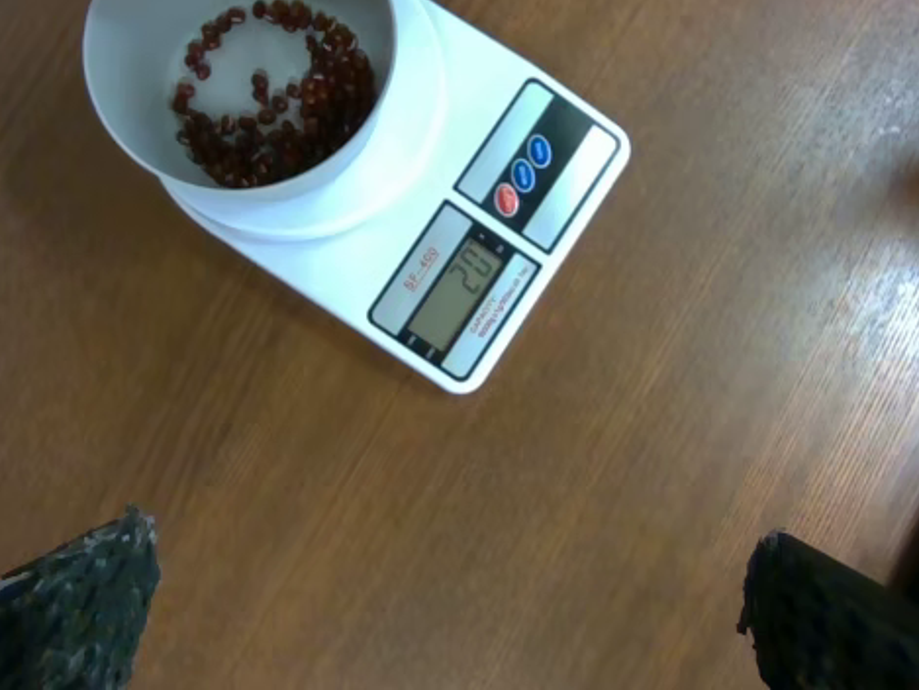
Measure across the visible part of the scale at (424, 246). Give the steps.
Actual size ~ 15.2 cm
Edge pixels: (312, 298), (487, 36)
Size in pixels = sqrt((487 - 312)**2 + (298 - 36)**2) = 315 px
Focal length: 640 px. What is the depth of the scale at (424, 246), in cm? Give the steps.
Depth = focal length * actual size / size in pixels = 640 * 15.2 / 315 = 30.9 cm
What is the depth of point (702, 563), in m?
0.303
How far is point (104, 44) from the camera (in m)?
0.245
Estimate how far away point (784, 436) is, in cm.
31.0
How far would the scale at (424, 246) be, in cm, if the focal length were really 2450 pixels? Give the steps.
Depth = focal length * actual size / size in pixels = 2450 * 15.2 / 315 = 118.2 cm
